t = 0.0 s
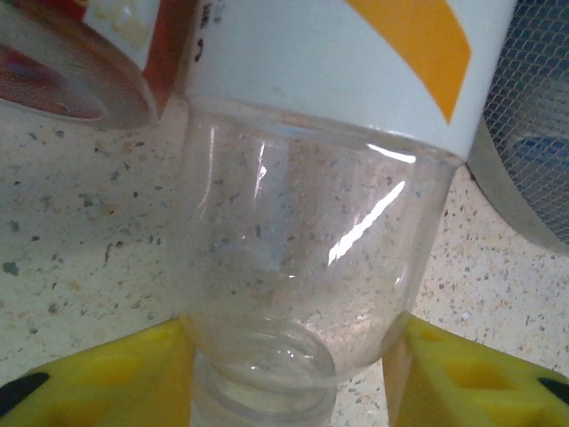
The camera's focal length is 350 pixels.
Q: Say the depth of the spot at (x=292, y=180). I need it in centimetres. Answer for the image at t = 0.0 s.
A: 6 cm
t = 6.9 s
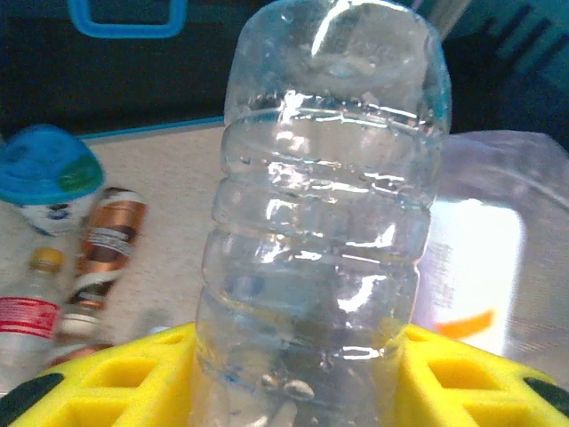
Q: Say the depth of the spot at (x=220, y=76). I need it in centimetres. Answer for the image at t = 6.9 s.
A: 57 cm
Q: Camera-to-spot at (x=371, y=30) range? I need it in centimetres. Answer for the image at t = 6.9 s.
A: 7 cm
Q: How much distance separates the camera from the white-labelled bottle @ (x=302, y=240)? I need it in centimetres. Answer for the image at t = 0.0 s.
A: 6 cm
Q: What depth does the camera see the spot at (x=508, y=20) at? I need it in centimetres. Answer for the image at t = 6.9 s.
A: 62 cm
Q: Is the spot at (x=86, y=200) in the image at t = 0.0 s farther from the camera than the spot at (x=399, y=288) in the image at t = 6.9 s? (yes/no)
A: yes
